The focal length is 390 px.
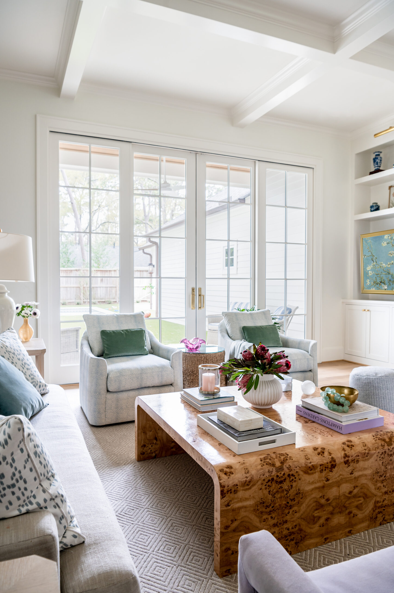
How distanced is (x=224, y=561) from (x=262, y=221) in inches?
157

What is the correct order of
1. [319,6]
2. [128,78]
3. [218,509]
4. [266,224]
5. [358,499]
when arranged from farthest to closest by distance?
1. [266,224]
2. [128,78]
3. [319,6]
4. [358,499]
5. [218,509]

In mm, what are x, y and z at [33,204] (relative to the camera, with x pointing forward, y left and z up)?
(3730, 1542, 865)

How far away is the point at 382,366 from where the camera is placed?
4.72m

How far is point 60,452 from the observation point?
4.80ft

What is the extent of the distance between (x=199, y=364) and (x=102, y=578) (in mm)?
2640

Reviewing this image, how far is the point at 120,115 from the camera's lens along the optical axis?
406cm

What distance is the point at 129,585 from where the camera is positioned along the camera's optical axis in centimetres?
90

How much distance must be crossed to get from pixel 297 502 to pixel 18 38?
3664 mm

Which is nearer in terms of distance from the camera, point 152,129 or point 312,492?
point 312,492

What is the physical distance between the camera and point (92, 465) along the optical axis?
143cm

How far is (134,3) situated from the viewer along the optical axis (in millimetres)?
2459

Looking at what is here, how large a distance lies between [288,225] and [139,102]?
2.26m

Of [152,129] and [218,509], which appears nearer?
[218,509]

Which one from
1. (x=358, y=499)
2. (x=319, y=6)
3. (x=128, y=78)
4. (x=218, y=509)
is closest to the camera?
(x=218, y=509)

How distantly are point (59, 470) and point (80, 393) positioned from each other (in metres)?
1.92

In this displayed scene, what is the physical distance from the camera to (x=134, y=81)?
12.6 ft

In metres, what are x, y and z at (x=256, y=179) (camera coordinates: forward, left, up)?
(4.76, -0.72, 1.41)

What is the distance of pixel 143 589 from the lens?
1.33 metres

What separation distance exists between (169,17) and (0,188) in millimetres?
2081

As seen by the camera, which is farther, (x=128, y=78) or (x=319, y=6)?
(x=128, y=78)

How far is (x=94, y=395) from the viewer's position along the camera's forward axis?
110 inches

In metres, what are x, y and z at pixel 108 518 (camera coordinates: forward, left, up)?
(1.10, 0.25, -0.62)
